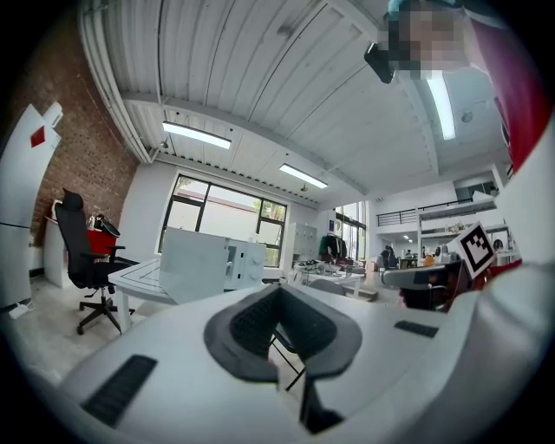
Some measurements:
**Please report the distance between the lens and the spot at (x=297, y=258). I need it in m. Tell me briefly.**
3.65 m.

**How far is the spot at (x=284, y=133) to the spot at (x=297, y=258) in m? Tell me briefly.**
3.10 m or so.

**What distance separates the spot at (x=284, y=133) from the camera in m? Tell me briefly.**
Roughly 1.94 m from the viewpoint.

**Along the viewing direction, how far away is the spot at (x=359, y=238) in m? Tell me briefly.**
That's 5.46 m.

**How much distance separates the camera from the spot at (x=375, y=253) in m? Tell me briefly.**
Approximately 4.99 m.

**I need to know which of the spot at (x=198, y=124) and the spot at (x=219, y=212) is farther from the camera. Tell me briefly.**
The spot at (x=219, y=212) is deeper.

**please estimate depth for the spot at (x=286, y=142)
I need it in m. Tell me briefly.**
Approximately 2.05 m.

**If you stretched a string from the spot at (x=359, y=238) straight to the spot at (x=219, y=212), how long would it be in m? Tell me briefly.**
Approximately 5.82 m.

